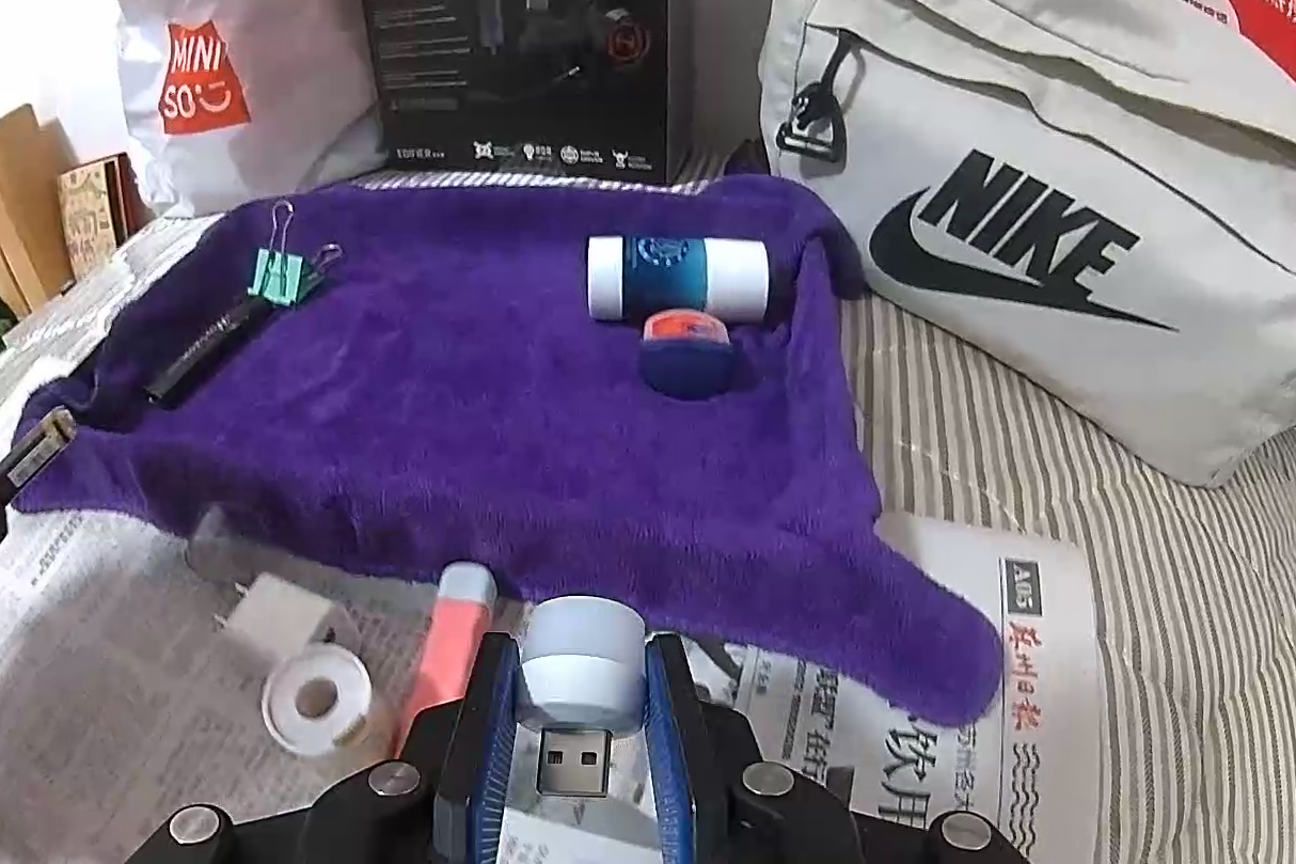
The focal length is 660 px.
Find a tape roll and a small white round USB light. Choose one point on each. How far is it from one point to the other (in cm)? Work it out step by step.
Tape roll: pixel (318, 701), depth ≈ 14.9 cm
Small white round USB light: pixel (577, 685), depth ≈ 10.5 cm
Offset in the image plane ≈ 6.8 cm
Depth offset = 14.9 - 10.5 = 4.4 cm
Straight-line distance = sqrt(offset in the image plane^2 + depth offset^2) = sqrt(6.8^2 + 4.4^2) = 8.1 cm
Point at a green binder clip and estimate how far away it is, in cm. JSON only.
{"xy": [278, 279], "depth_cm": 31.2}
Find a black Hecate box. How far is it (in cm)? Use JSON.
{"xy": [526, 6], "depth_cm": 32.2}
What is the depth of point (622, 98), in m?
0.35
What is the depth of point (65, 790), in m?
0.14
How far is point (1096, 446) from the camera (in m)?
0.23
